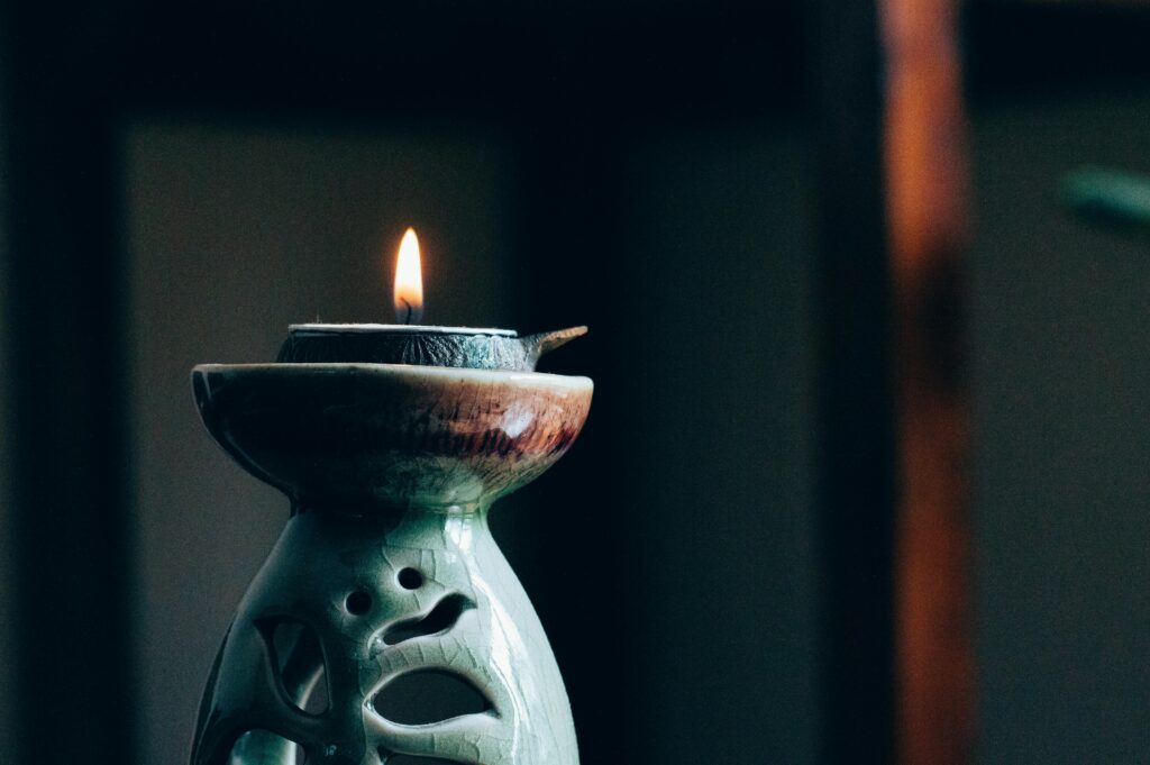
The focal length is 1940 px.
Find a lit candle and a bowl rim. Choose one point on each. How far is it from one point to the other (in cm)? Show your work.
Lit candle: at (418, 336), depth ~ 33.4 cm
Bowl rim: at (405, 372), depth ~ 32.2 cm
Offset across the image ~ 0.6 cm
Depth offset = 33.4 - 32.2 = 1.2 cm
Distance = sqrt(offset across the image**2 + depth offset**2) = sqrt(0.6**2 + 1.2**2) = 1.3 cm
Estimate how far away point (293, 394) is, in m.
0.325
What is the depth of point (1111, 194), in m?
0.272
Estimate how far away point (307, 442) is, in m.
0.328
